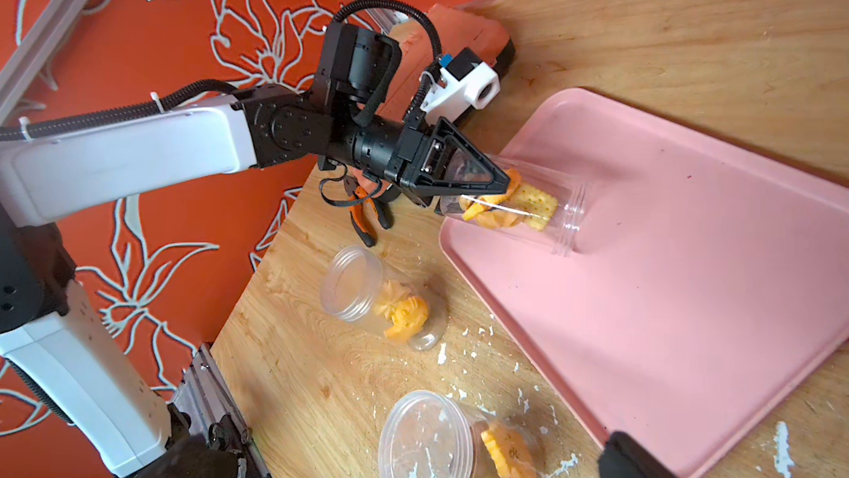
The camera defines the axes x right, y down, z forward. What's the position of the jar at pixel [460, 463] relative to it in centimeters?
(3.1, 12.8, 23.2)
